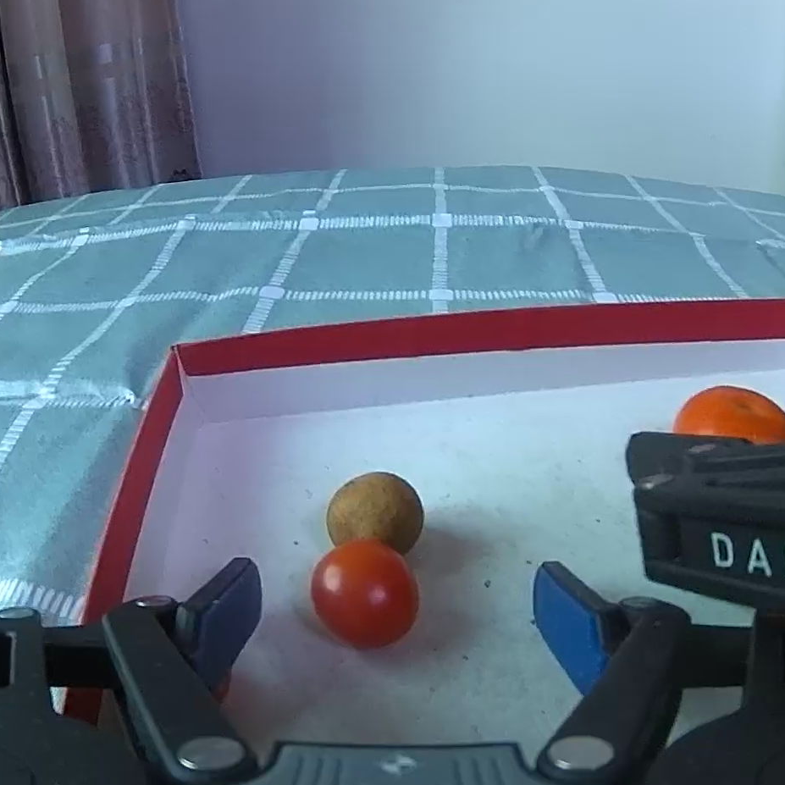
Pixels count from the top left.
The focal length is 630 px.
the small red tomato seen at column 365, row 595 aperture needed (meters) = 0.028
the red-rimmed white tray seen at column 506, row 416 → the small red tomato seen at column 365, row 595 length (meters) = 0.110
